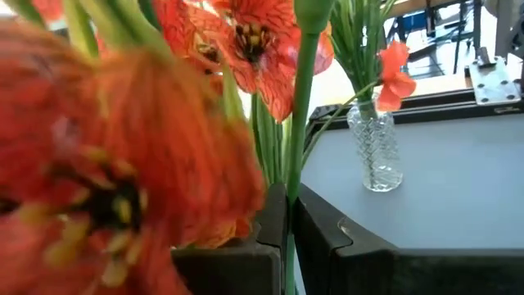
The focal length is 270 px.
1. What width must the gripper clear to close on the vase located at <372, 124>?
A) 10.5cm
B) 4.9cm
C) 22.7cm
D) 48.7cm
B)
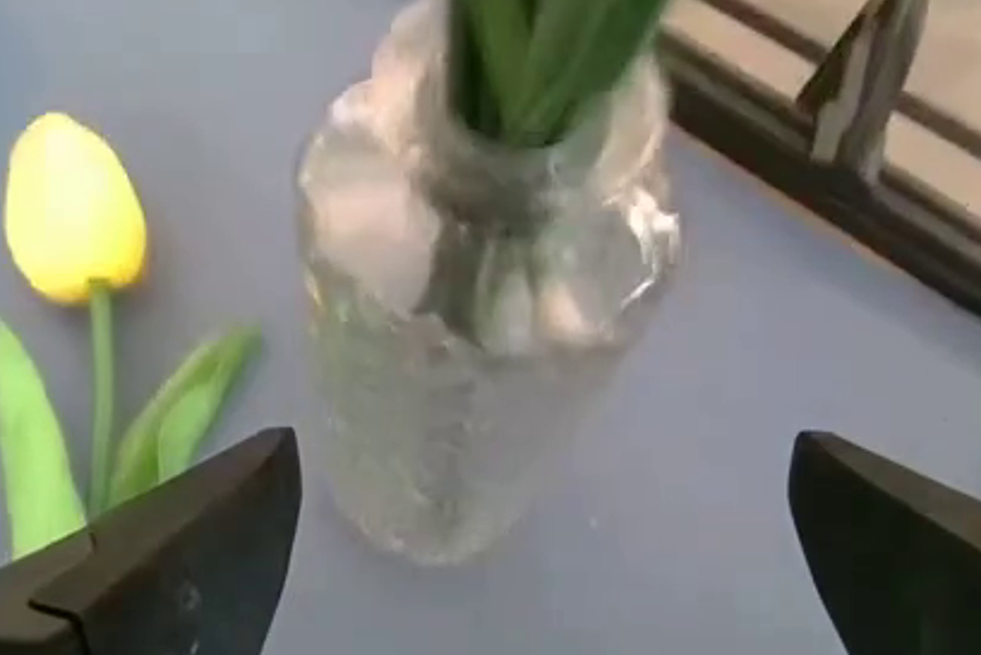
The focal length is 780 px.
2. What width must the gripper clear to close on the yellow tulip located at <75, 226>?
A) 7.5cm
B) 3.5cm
B)
